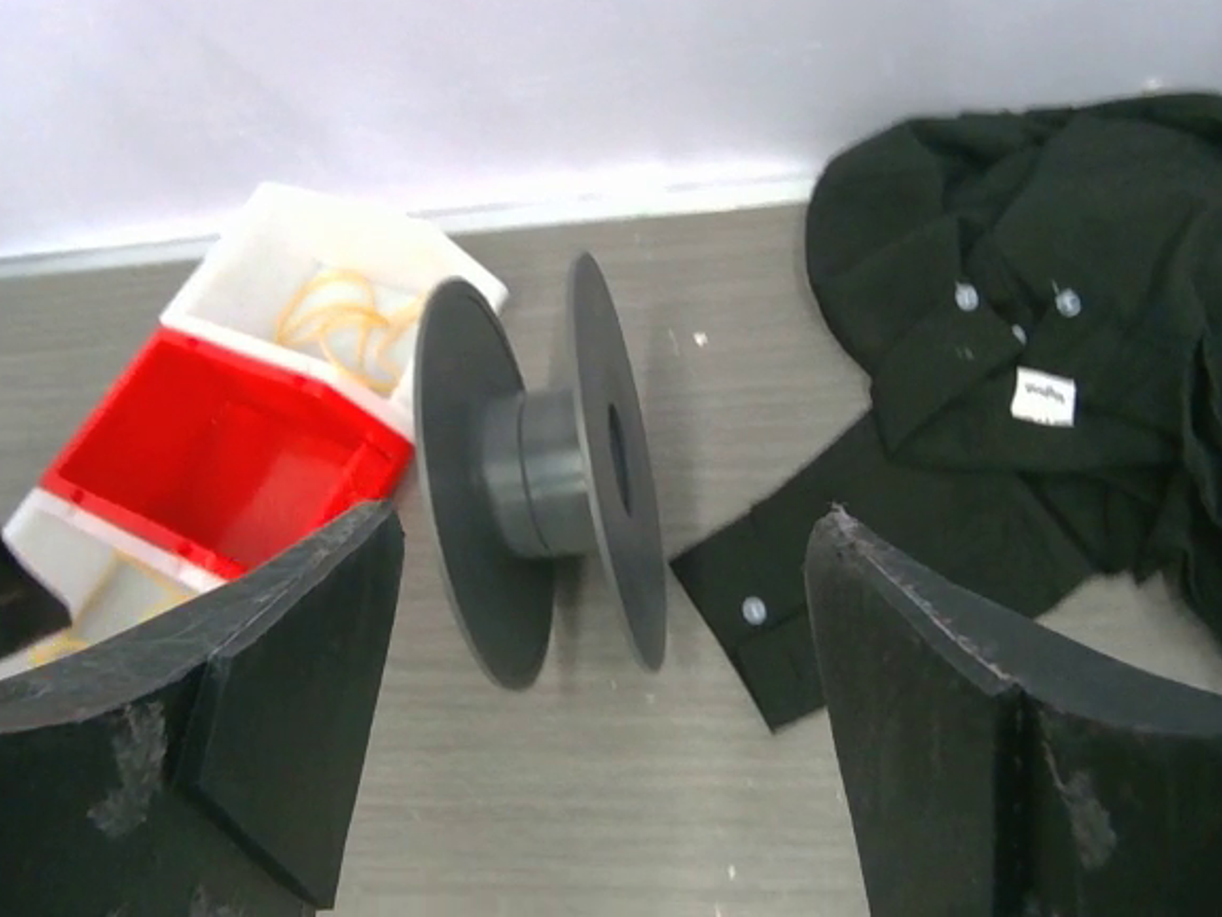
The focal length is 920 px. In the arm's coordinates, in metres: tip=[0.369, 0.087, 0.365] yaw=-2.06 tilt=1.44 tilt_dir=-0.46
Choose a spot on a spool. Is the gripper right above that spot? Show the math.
Spool: at (532, 456)
Where the gripper would land: (760, 837)
Offset right in the picture ≈ -0.077 m
Offset up in the picture ≈ 0.139 m
Picture right, in the arm's axes = (cos(yaw), sin(yaw)) = (cos(-2.06), sin(-2.06)) = (-0.470, -0.883)
Picture up, in the arm's axes = (-sin(yaw), cos(yaw)) = (0.883, -0.470)
Move = offset right · picture right + offset up · picture up = -0.077 · (-0.470, -0.883) + 0.139 · (0.883, -0.470) = (0.159, 0.003) m
Target = tip + move = (0.369, 0.087) + (0.159, 0.003) = (0.528, 0.090) m
Length of the move = √(0.159² + 0.003²) = 0.159 m
Lined up (within 0.02 m)? 0.159 ≥ 0.02, so no
